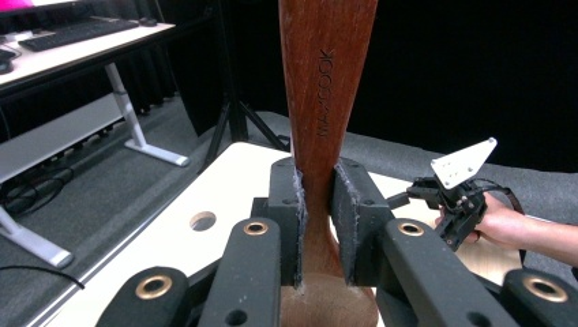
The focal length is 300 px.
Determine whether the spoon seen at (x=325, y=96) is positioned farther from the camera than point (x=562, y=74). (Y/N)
N
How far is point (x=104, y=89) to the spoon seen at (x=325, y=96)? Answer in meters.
2.110
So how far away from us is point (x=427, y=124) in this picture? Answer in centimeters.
137.1
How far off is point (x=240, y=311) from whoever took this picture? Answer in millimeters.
47
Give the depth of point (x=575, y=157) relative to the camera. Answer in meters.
1.186
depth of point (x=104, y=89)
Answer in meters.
1.798
